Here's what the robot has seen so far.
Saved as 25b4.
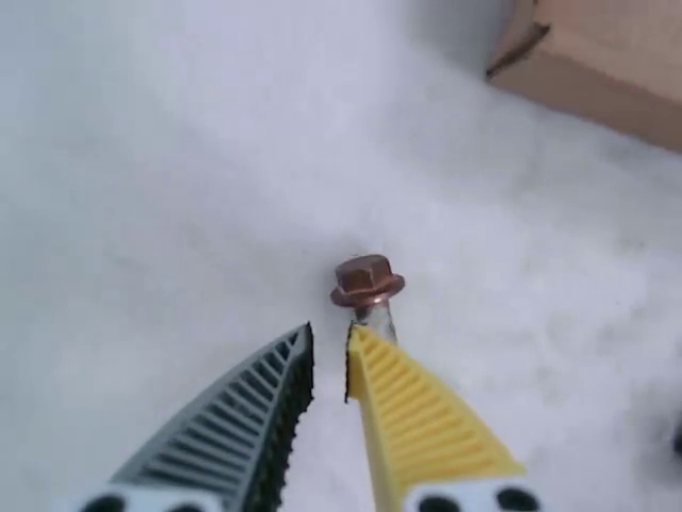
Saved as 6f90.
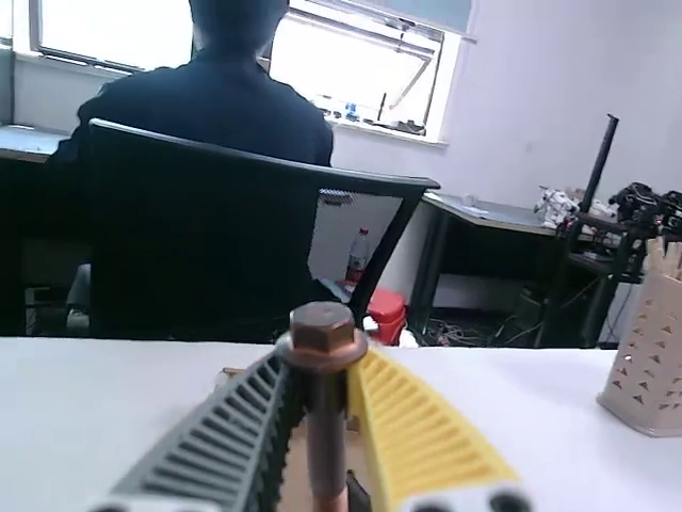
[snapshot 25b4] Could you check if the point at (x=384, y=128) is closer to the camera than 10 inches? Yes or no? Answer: Yes.
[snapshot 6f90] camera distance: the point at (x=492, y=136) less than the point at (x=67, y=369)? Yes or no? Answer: No.
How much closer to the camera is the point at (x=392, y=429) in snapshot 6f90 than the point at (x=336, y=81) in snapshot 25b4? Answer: 2 inches.
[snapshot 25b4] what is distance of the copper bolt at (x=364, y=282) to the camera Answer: ~5 inches.
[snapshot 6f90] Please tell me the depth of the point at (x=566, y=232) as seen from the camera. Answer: ~71 inches.
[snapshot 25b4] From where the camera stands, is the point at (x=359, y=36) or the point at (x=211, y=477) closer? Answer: The point at (x=211, y=477).
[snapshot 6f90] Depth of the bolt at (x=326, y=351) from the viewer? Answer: ~4 inches.
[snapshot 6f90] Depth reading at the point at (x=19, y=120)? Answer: ~66 inches.
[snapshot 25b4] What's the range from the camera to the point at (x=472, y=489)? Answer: ~3 inches.
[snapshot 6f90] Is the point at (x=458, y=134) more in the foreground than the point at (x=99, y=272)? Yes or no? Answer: No.
